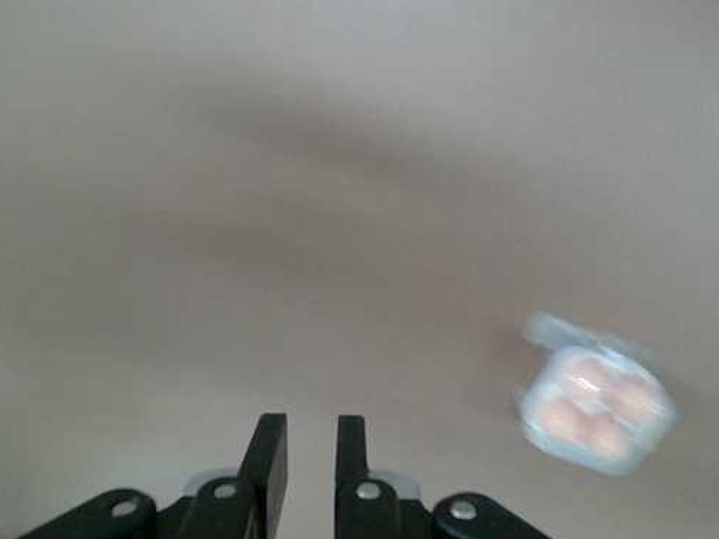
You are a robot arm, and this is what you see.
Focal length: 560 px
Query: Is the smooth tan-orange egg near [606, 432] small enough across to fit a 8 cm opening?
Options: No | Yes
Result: Yes
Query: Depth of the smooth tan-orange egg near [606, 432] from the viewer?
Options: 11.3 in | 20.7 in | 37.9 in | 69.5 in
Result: 20.7 in
